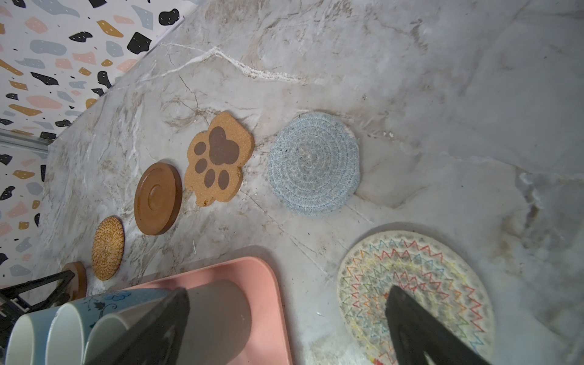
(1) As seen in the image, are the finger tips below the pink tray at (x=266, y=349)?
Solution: No.
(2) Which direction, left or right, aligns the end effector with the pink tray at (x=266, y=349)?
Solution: Left.
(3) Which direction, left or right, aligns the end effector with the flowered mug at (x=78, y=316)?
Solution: Left.
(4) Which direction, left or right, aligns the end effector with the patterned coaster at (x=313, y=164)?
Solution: Right.
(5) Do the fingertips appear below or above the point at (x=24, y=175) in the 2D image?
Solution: Below.
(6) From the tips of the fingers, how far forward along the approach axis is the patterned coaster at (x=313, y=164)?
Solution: Approximately 14.3 cm.
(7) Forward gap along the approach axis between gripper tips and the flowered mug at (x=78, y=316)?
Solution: Approximately 5.3 cm.
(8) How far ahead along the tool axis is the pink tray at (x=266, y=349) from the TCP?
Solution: Approximately 5.4 cm.
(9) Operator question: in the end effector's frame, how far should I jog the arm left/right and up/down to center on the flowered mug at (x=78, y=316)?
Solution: Left 19.4 cm; down 10.1 cm.
